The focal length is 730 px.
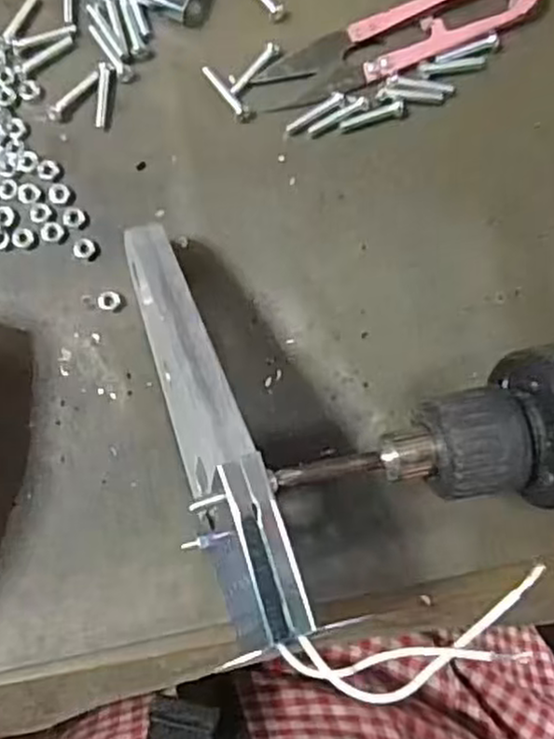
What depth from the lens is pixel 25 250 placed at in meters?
0.247

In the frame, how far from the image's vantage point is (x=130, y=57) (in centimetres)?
25.8

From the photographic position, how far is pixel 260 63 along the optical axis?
0.858ft

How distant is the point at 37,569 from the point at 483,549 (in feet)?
0.494

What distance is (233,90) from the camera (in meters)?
0.260

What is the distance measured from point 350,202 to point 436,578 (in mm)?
132

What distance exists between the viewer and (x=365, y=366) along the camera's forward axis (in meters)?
0.252

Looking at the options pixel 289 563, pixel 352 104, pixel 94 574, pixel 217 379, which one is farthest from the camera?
pixel 352 104

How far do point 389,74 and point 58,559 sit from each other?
7.95 inches

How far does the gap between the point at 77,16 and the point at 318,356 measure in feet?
0.478

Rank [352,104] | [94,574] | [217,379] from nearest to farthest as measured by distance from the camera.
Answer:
1. [217,379]
2. [94,574]
3. [352,104]

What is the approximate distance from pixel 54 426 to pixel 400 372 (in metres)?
0.119

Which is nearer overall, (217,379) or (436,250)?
(217,379)

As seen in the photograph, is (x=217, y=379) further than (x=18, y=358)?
No

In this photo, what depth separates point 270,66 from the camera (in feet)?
0.859

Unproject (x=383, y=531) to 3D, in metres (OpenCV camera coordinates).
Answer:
(0.036, 0.055, 0.246)

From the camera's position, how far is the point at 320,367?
0.827 feet

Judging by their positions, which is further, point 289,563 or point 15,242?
point 15,242

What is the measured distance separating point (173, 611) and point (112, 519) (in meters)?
0.037

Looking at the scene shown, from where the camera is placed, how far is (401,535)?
0.809 feet

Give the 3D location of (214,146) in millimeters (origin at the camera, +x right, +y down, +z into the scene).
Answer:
(-22, -77, 259)

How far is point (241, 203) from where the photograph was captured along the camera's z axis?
0.258 metres

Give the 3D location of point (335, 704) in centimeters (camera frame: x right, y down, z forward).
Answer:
(2.5, 14.4, 30.8)
